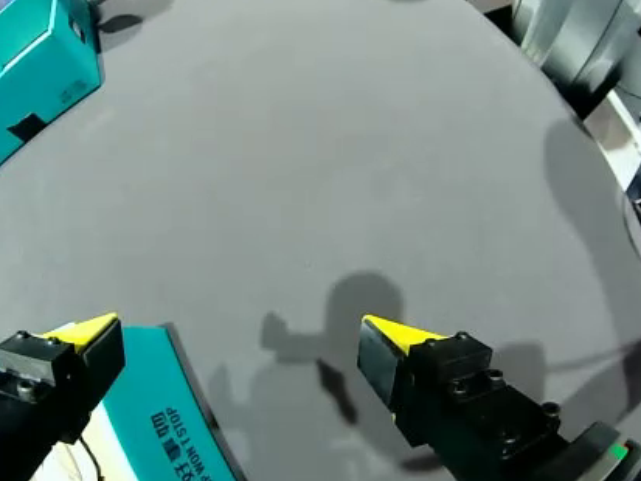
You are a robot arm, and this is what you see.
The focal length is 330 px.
lens-to-pixel (97, 47) distance ... 0.423 m
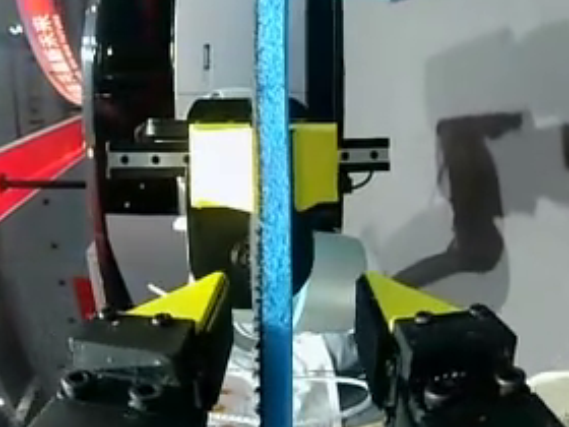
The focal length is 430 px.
lens-to-pixel (427, 45) distance ... 0.520 m
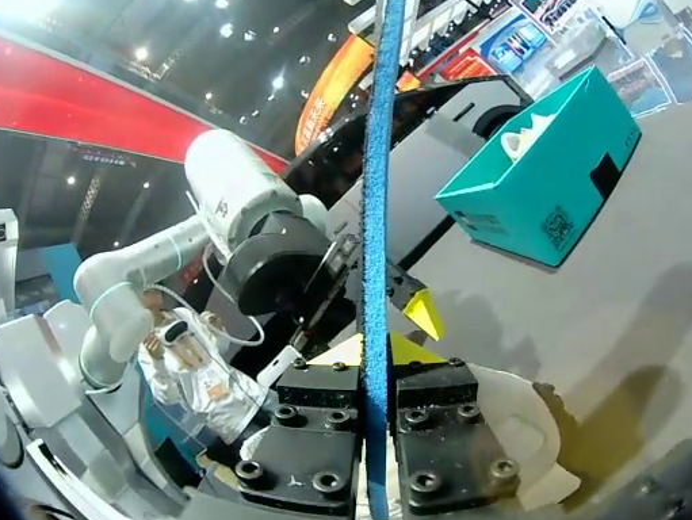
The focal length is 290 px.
lens-to-pixel (513, 241) distance ... 0.373 m
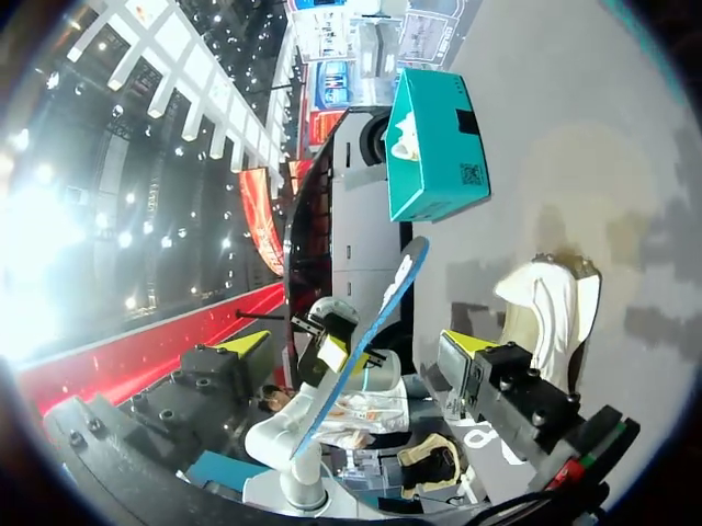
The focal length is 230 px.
lens-to-pixel (261, 366) distance ... 0.089 m
